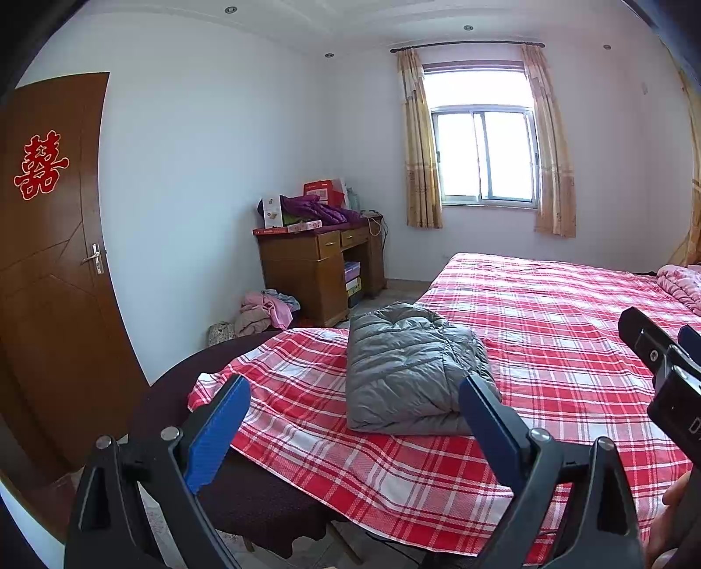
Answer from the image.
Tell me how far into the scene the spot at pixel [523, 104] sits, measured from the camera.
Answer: 5.2 feet
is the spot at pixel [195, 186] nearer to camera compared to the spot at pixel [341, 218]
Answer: yes
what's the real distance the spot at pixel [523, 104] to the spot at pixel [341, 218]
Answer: 6.7 feet
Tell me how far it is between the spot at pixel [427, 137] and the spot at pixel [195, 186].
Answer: 6.5 feet
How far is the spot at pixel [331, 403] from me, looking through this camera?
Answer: 1.5 feet
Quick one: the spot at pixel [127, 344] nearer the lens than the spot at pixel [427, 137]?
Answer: yes
